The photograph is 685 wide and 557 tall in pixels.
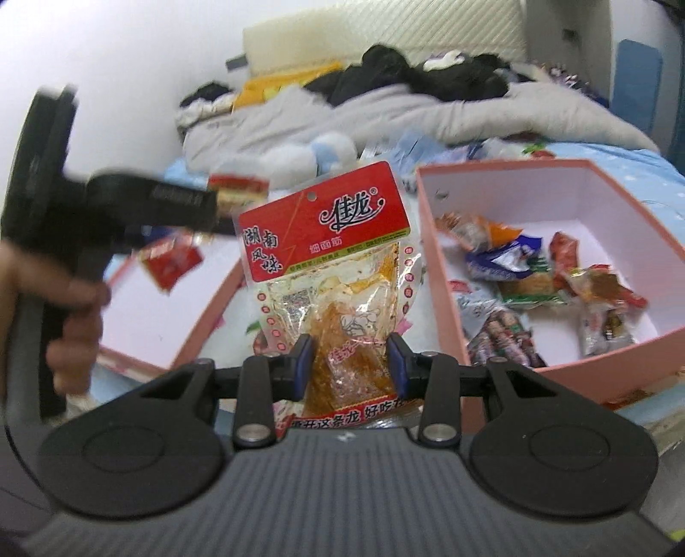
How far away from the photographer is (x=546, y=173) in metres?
0.416

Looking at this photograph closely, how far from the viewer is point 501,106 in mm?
706

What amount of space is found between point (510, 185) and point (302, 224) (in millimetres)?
398

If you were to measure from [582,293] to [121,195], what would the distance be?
41.7 cm

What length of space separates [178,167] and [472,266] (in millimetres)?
1131

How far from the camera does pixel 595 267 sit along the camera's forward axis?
317mm

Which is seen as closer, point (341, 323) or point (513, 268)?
point (341, 323)

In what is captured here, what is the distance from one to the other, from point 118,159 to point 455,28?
6.756ft

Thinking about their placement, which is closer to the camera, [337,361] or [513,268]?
[337,361]

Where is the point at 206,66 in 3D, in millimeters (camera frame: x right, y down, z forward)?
(-1025, -1456, 1806)

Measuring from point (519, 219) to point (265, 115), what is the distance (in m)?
0.958

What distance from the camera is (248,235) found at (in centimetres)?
17.6

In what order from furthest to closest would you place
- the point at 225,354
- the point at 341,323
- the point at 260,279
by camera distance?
the point at 225,354 → the point at 260,279 → the point at 341,323

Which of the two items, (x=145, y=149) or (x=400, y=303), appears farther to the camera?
(x=145, y=149)

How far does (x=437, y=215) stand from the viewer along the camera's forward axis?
484mm

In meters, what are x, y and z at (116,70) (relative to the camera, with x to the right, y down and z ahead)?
(-1.245, -1.058, 1.113)

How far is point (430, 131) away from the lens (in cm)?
72.2

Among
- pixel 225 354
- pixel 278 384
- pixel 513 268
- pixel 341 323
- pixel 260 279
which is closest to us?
pixel 278 384

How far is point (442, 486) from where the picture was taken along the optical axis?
0.041 meters

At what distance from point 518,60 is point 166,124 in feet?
7.421

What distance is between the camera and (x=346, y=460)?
4.9 cm

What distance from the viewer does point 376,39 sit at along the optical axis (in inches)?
62.31

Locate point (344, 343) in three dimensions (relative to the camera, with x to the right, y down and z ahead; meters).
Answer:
(-0.001, 0.034, 0.140)
